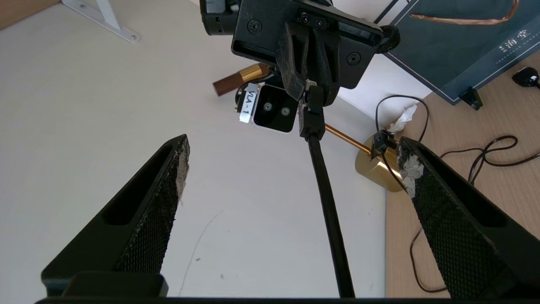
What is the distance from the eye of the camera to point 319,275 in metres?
0.517

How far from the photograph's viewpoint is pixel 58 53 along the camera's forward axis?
51.7cm

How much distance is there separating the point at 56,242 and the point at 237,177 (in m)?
0.299

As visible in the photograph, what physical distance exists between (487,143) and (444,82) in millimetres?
177

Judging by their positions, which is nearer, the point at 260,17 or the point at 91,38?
the point at 260,17

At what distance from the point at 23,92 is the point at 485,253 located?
0.614m

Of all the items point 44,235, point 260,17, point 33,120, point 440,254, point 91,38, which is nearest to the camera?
point 440,254

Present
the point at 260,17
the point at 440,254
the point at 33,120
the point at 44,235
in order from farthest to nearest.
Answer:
the point at 33,120
the point at 44,235
the point at 260,17
the point at 440,254

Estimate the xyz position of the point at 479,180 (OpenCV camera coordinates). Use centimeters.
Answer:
(38.4, 4.5, 49.7)

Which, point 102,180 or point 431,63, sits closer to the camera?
point 102,180

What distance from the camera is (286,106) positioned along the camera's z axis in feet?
0.755

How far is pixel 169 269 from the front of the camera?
0.412 m

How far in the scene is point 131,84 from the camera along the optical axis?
0.555m

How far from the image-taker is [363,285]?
0.548 m

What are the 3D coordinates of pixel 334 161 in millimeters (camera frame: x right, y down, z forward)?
(167, 12, 705)

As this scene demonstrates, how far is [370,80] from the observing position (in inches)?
31.29

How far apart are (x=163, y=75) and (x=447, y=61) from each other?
622 mm

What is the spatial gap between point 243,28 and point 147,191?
16.0cm

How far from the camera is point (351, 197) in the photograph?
66.3 centimetres

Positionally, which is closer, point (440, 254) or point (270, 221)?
point (440, 254)

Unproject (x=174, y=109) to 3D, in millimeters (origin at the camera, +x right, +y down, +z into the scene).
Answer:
(-198, -96, 570)

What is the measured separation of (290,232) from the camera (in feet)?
1.765

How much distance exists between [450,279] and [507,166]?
0.525 meters
